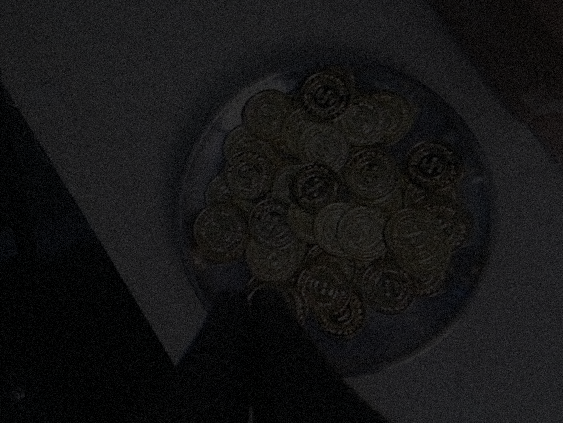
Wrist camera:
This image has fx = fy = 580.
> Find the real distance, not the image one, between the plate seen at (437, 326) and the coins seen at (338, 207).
Approximately 0.093 m.
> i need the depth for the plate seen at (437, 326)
Approximately 0.369 m.
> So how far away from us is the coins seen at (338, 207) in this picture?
Approximately 0.378 m.
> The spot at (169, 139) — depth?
Approximately 0.404 m.
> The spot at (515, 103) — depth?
Approximately 0.367 m.
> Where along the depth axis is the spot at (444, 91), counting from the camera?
Approximately 0.390 m.
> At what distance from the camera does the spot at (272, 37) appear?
Approximately 0.403 m.
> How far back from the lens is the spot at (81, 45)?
Approximately 0.414 m.
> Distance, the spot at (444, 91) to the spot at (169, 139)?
Approximately 0.190 m.
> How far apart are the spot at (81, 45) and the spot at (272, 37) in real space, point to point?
Approximately 0.141 m.
